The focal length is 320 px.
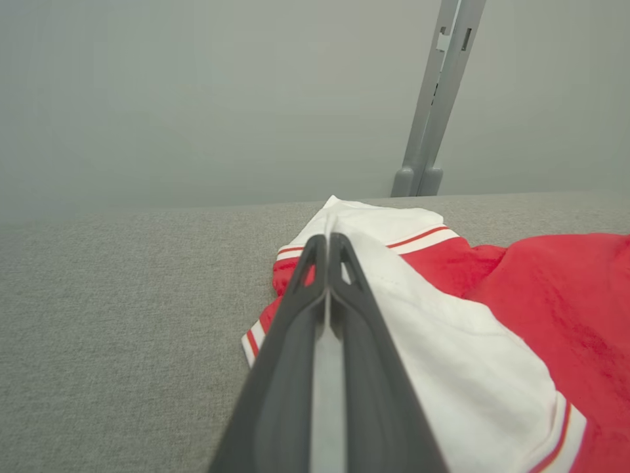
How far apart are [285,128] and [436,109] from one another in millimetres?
287

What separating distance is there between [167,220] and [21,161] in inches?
17.25

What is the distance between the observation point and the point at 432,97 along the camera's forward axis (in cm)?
58.0

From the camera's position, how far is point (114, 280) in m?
0.24

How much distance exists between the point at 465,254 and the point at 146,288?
245mm

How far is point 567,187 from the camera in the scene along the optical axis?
30.56 inches

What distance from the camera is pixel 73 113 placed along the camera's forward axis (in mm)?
496

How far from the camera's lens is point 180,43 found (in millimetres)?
462

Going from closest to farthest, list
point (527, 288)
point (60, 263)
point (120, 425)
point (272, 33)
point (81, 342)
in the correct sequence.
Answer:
1. point (120, 425)
2. point (81, 342)
3. point (527, 288)
4. point (60, 263)
5. point (272, 33)

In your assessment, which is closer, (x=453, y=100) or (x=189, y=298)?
(x=189, y=298)

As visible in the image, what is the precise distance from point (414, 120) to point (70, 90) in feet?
1.90

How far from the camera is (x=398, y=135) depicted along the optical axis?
617 mm

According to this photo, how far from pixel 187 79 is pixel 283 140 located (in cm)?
18.4

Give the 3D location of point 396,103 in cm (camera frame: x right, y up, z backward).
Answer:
(14.8, 24.2, -57.5)

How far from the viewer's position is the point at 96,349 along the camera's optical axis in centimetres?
19.7

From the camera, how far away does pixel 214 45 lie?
1.544 feet

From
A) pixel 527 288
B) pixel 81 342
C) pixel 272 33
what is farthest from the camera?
pixel 272 33

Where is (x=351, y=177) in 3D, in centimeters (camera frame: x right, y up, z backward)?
(7.5, 12.3, -65.9)

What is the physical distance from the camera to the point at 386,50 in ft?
1.69

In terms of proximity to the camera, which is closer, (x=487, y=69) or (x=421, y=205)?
(x=421, y=205)

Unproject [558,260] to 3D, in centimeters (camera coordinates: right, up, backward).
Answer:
(18.5, -1.8, -24.0)

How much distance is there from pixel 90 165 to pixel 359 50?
1.655ft

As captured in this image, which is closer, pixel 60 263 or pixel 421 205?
pixel 60 263
